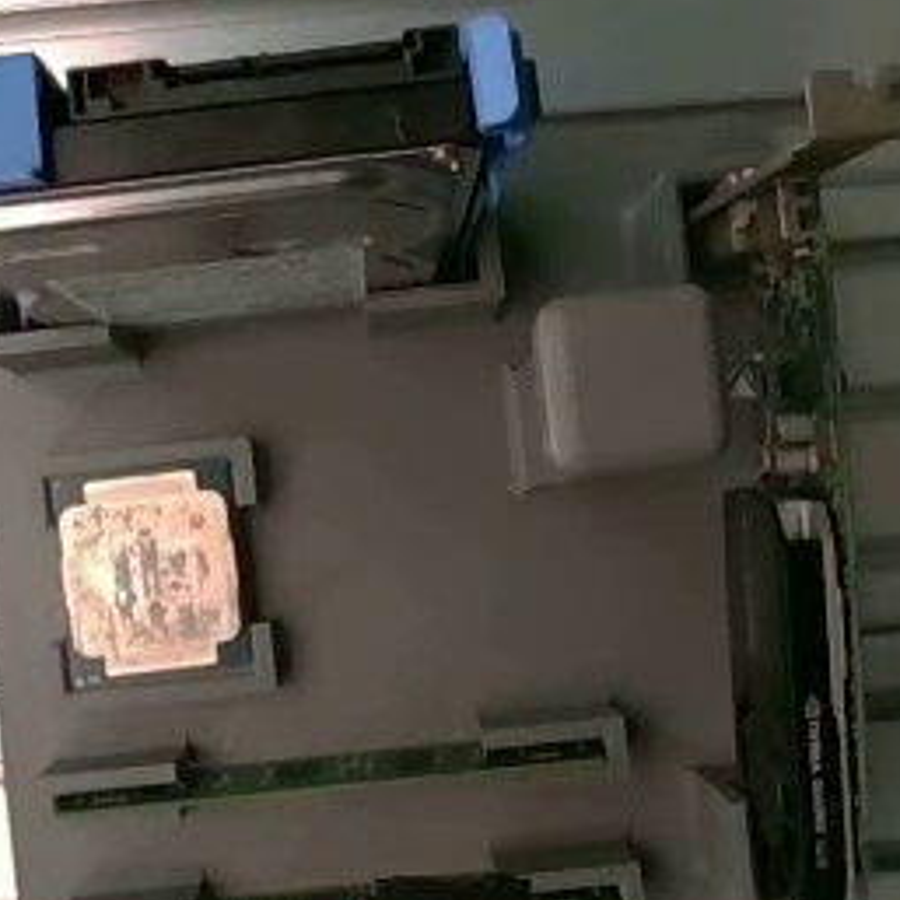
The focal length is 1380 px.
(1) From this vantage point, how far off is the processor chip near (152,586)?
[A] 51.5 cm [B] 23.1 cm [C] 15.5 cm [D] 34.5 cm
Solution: D
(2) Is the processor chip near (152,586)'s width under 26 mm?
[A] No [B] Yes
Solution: A
